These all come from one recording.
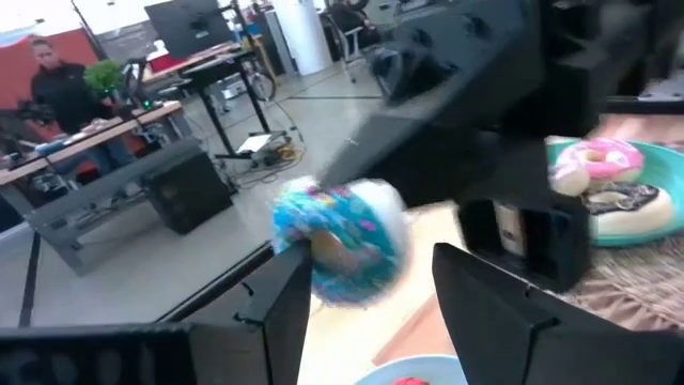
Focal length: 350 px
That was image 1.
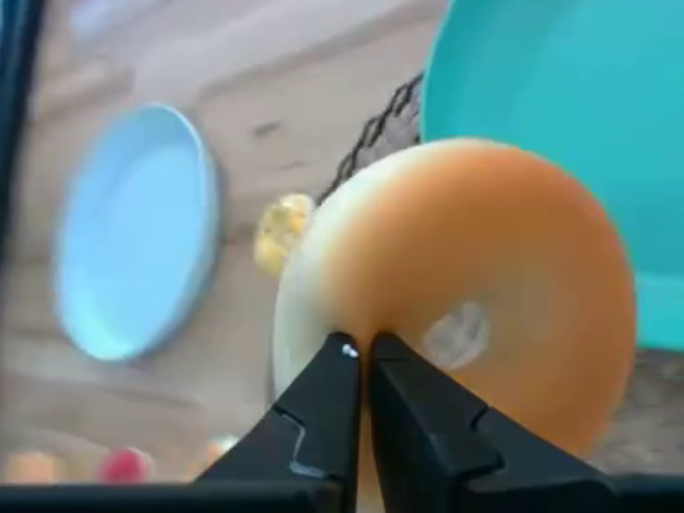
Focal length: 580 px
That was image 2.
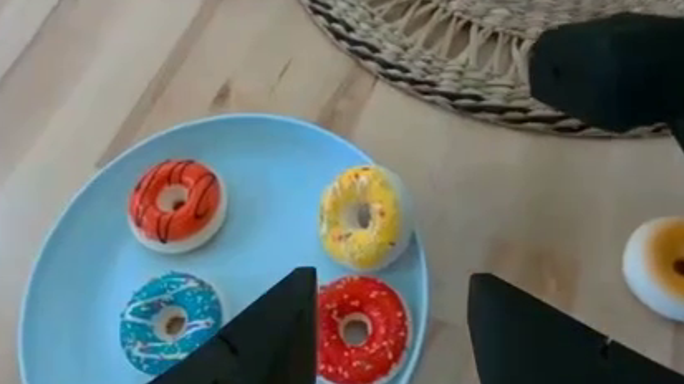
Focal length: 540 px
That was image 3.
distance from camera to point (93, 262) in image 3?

0.28 meters.

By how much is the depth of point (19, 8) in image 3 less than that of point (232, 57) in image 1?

2.10 meters.

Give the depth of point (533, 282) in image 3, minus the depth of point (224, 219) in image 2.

-0.11 meters.

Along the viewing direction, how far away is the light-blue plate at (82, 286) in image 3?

0.27 meters.

